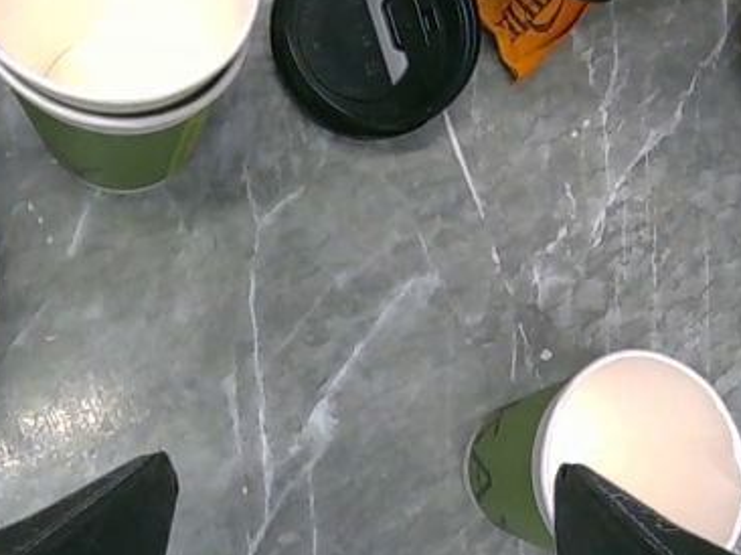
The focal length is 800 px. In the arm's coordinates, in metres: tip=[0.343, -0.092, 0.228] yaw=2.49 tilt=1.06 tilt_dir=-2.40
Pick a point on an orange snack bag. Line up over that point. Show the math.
Orange snack bag: at (527, 17)
Spot straight below the gripper: (236, 491)
Offset right in the image ≈ 0.132 m
Offset up in the image ≈ 0.239 m
Image right, in the arm's axes = (cos(yaw), sin(yaw)) = (cos(2.49), sin(2.49)) = (-0.795, 0.606)
Image up, in the arm's axes = (-sin(yaw), cos(yaw)) = (-0.606, -0.795)
Move = offset right × image right + offset up × image up = 0.132 × (-0.795, 0.606) + 0.239 × (-0.606, -0.795) = (-0.250, -0.110) m
New position = tip + move = (0.343, -0.092) + (-0.250, -0.110) = (0.093, -0.202) m
Length of the move = √((-0.250)² + (-0.110)²) = 0.273 m
Lined up before moving (within 0.02 m)? 0.273 ≥ 0.02, so no
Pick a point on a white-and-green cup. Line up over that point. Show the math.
White-and-green cup: at (640, 418)
Spot straight below the gripper: (236, 491)
Offset right in the image ≈ 0.137 m
Offset up in the image ≈ 0.028 m
Image right, in the arm's axes = (cos(yaw), sin(yaw)) = (cos(2.49), sin(2.49)) = (-0.795, 0.606)
Image up, in the arm's axes = (-sin(yaw), cos(yaw)) = (-0.606, -0.795)
Move = offset right × image right + offset up × image up = 0.137 × (-0.795, 0.606) + 0.028 × (-0.606, -0.795) = (-0.126, 0.061) m
New position = tip + move = (0.343, -0.092) + (-0.126, 0.061) = (0.217, -0.031) m
Length of the move = √((-0.126)² + 0.061²) = 0.140 m
Lined up before moving (within 0.02 m)? 0.140 ≥ 0.02, so no
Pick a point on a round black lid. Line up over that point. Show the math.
Round black lid: at (375, 31)
Spot straight below the gripper: (236, 491)
Offset right in the image ≈ 0.050 m
Offset up in the image ≈ 0.208 m
Image right, in the arm's axes = (cos(yaw), sin(yaw)) = (cos(2.49), sin(2.49)) = (-0.795, 0.606)
Image up, in the arm's axes = (-sin(yaw), cos(yaw)) = (-0.606, -0.795)
Move = offset right × image right + offset up × image up = 0.050 × (-0.795, 0.606) + 0.208 × (-0.606, -0.795) = (-0.166, -0.135) m
New position = tip + move = (0.343, -0.092) + (-0.166, -0.135) = (0.177, -0.227) m
Length of the move = √((-0.166)² + (-0.135)²) = 0.214 m
Lined up before moving (within 0.02 m)? 0.214 ≥ 0.02, so no
